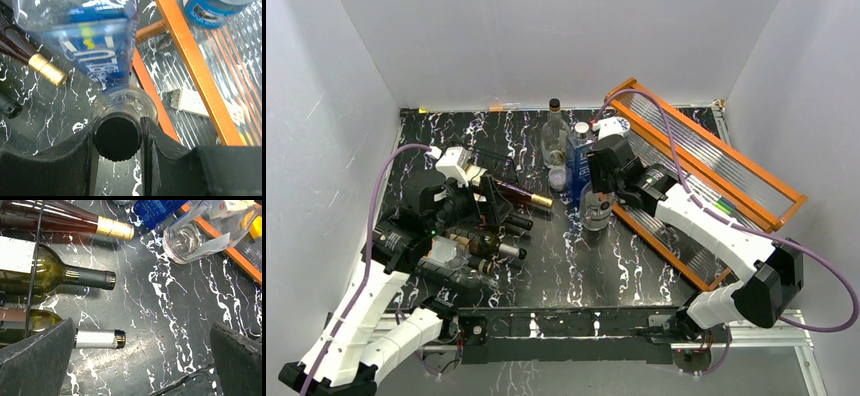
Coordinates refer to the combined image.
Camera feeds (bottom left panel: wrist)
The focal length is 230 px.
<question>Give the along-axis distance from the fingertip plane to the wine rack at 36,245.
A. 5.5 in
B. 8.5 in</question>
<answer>A. 5.5 in</answer>
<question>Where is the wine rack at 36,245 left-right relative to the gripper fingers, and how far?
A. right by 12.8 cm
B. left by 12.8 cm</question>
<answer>B. left by 12.8 cm</answer>
